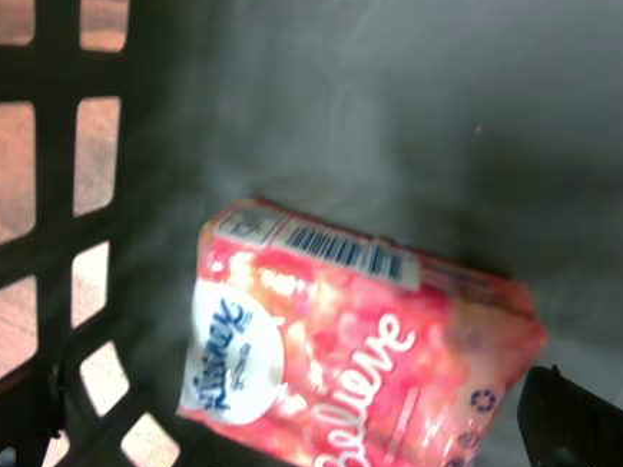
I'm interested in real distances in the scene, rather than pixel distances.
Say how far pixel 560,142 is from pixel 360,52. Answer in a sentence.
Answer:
It's about 2 inches.
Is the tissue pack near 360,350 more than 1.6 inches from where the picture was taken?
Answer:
yes
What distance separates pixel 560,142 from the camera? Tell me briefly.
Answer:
Estimated at 4 inches.
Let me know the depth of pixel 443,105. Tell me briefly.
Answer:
4 inches.
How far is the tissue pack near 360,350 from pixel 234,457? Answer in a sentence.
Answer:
I get 3 inches.
